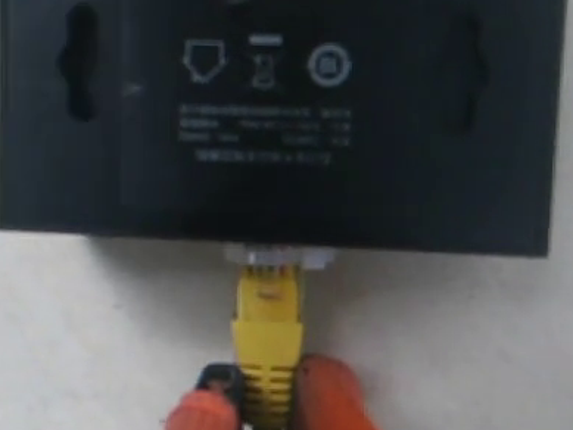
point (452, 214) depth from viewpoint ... 11 centimeters
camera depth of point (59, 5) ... 11 centimeters
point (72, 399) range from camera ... 14 centimeters
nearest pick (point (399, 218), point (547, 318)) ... point (399, 218)
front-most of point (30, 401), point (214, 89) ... point (214, 89)
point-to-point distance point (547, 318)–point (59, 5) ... 10 centimeters
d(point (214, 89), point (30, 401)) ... 7 centimeters
